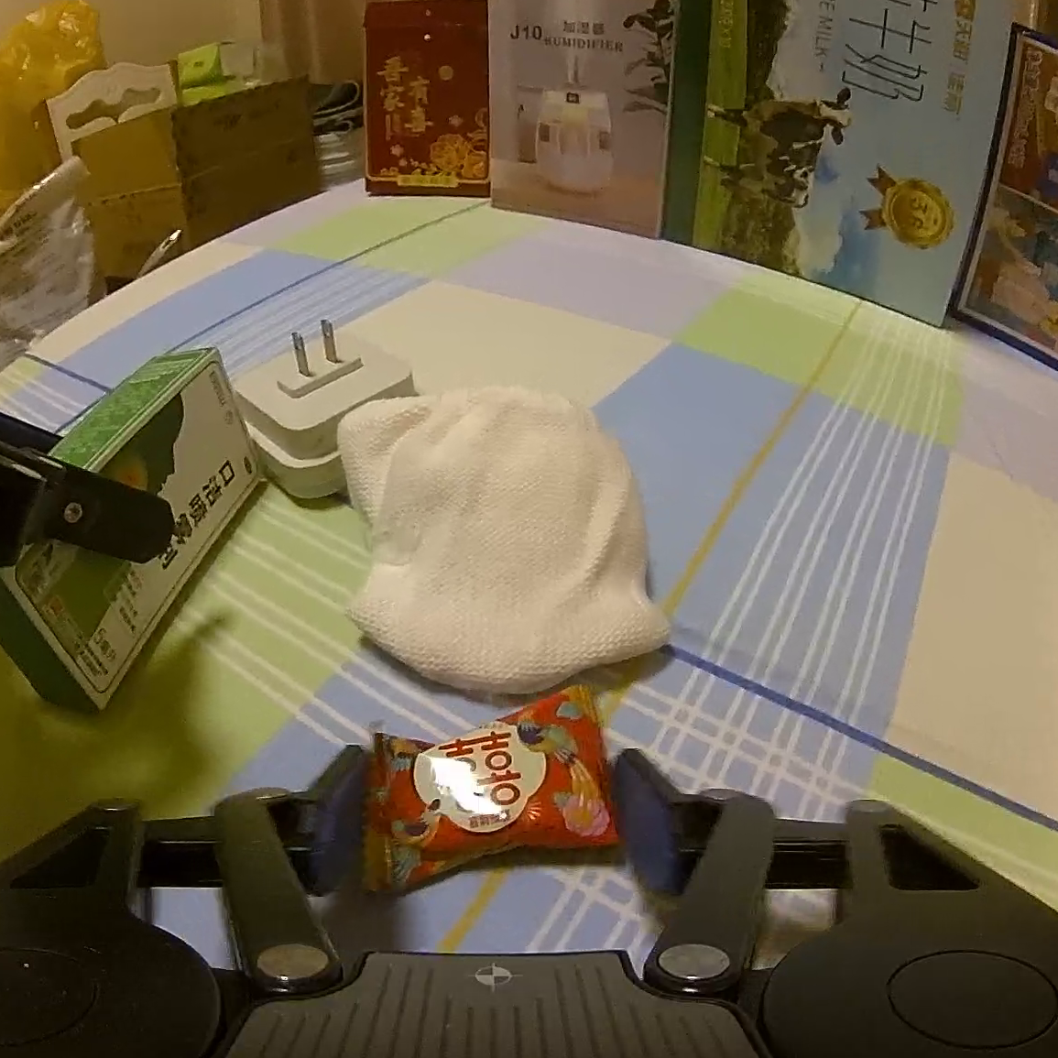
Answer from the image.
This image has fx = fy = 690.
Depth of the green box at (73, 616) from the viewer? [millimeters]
158 mm or so.
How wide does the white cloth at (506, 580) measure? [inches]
Around 3.0 in, I'd say.
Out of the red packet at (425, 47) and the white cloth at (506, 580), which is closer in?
The white cloth, by the look of it.
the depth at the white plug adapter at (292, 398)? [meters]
The camera is 0.230 m from the white plug adapter at (292, 398).
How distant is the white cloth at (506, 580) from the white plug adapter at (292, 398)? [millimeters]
About 115 mm, straight-line.
